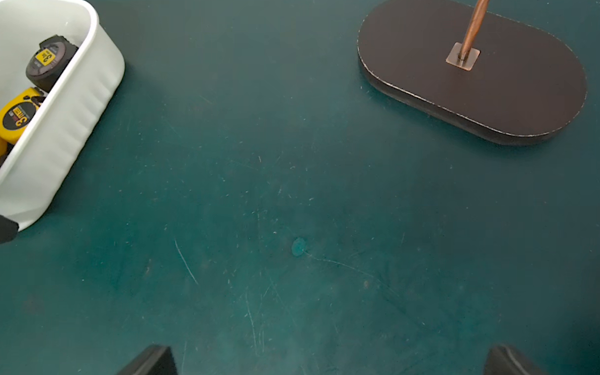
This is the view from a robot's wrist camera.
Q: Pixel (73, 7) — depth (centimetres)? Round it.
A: about 37 cm
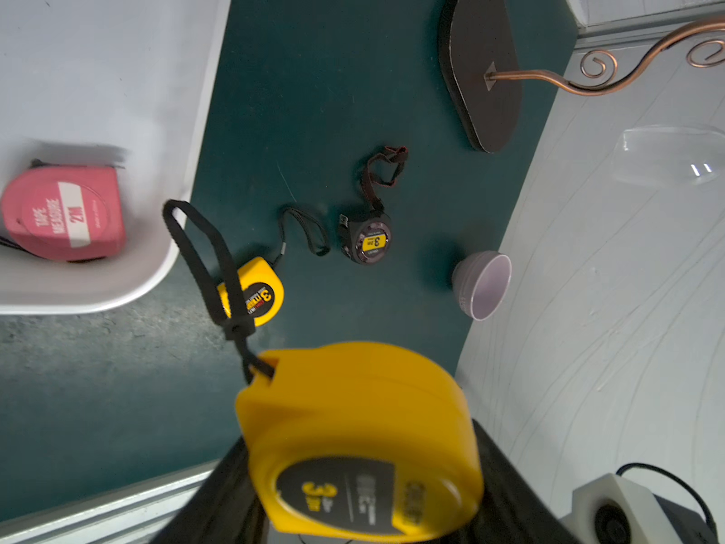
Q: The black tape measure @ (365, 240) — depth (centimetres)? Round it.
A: about 35 cm
